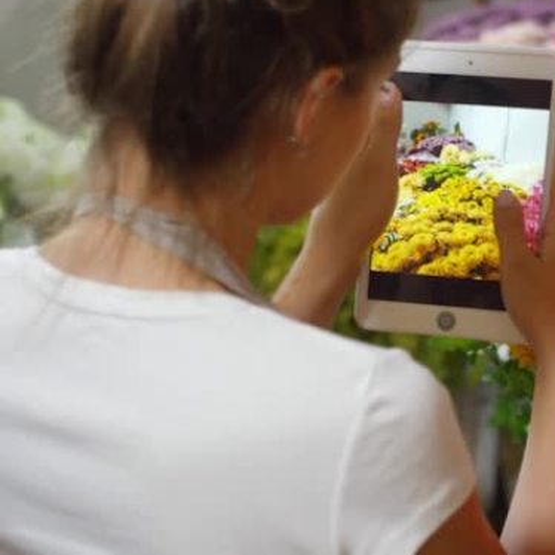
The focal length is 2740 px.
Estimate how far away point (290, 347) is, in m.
1.442
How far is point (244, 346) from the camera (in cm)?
144.6
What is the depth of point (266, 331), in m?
1.451
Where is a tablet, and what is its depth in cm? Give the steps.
Pixel: (460, 184)
Edge pixels: (419, 333), (502, 48)
Size in pixels = √((502 - 419)² + (333 - 48)²) = 297 px
Actual size ≈ 19.5 cm
Distance from the camera = focal length · actual size / size in pixels = 2740 · 19.5 / 297 = 179.9 cm
